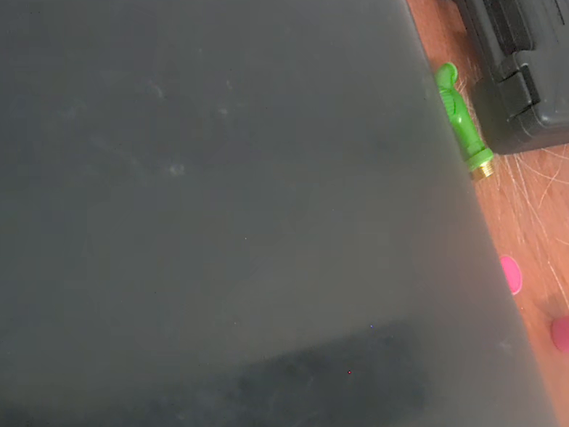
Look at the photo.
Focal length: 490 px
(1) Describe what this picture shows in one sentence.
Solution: A large, dull dark grey surface fills most of the view, with part of a dark plastic case, a green item with a brass-coloured end and some pink items on a scratched orange-brown surface at the right.
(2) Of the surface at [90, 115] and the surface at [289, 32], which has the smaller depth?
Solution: the surface at [90, 115]
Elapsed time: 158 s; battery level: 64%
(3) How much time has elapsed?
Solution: The elapsed time is 158 s.
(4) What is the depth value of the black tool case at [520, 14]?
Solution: 18.9 inches
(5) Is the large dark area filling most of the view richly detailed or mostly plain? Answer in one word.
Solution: Plain
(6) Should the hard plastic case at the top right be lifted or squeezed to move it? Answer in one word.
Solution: Lifted
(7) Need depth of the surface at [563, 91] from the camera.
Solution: 18.1 inches
